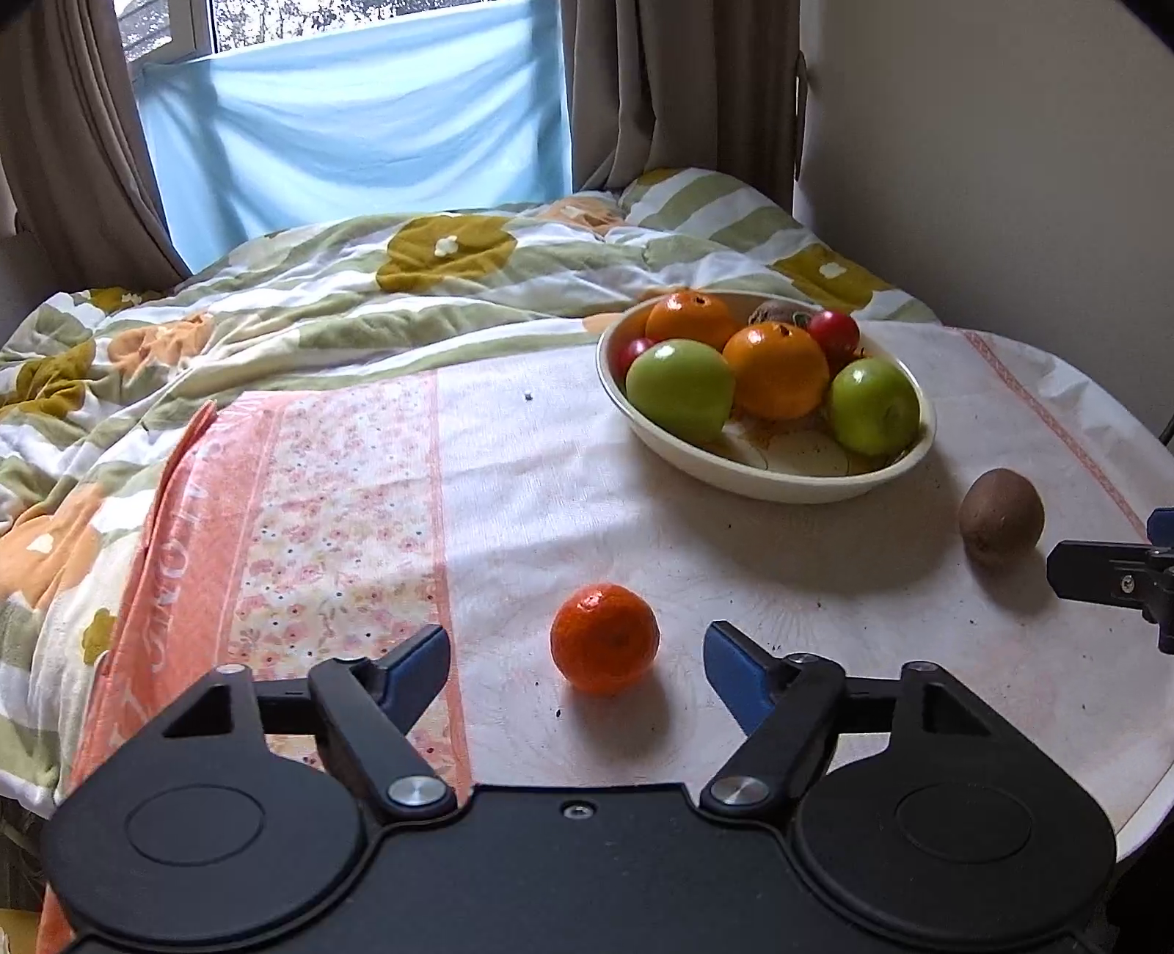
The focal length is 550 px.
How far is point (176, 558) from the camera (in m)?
0.236
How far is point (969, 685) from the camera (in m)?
0.183
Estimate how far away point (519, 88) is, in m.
1.119
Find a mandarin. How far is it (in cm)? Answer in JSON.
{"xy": [603, 636], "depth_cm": 18.1}
